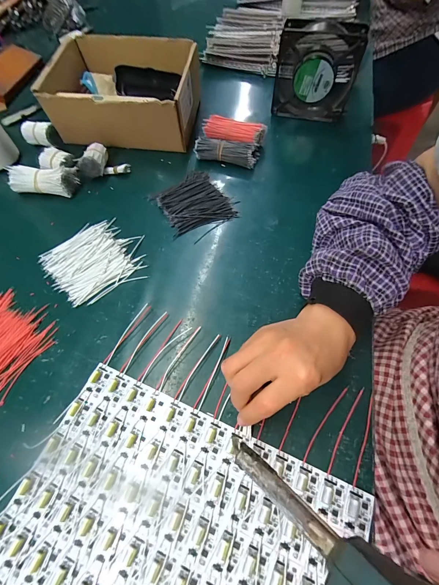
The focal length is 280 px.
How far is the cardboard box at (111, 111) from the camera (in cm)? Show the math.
Edges: (31, 92), (200, 92)
True size ≈ 28.2 cm
Apparent size = 200 − 31 = 169 px
Distance = focal length × true size / apparent size = 280 × 28.2 / 169 = 46.7 cm
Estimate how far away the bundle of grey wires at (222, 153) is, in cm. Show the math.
Edges: (193, 148), (258, 158)
True size ≈ 10.4 cm
Apparent size = √((258 − 193)² + (158 − 148)²) = 66 px
Distance = focal length × true size / apparent size = 280 × 10.4 / 66 = 44.1 cm
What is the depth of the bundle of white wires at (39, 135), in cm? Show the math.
Edges: (20, 133), (59, 135)
True size ≈ 6.5 cm
Apparent size = √((59 − 20)² + (135 − 133)²) = 39 px
Distance = focal length × true size / apparent size = 280 × 6.5 / 39 = 46.7 cm
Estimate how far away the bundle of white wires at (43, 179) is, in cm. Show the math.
Edges: (8, 177), (80, 184)
True size ≈ 10.9 cm
Apparent size = √((80 − 8)² + (184 − 177)²) = 72 px
Distance = focal length × true size / apparent size = 280 × 10.9 / 72 = 42.4 cm
